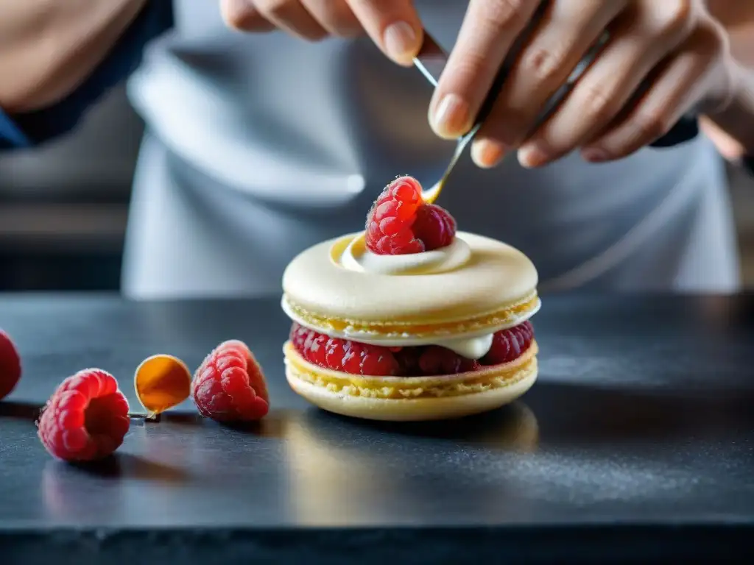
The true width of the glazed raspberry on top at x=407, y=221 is 21 mm.
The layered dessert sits 362 mm from the camera.
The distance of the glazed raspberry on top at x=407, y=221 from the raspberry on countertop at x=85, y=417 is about 88 mm.
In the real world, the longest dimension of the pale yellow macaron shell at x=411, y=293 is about 59 mm.
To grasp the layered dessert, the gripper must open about 57 mm.
